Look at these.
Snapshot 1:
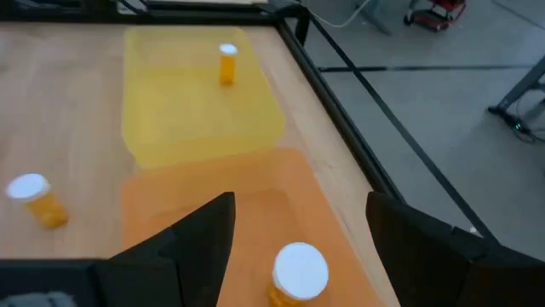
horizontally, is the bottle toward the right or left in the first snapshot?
left
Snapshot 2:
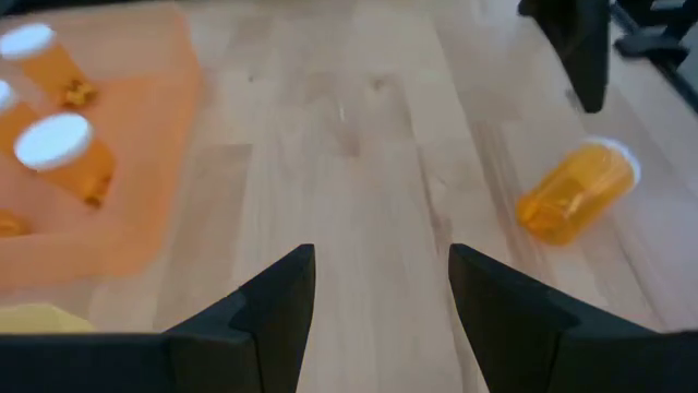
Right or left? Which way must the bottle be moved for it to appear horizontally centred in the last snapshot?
left
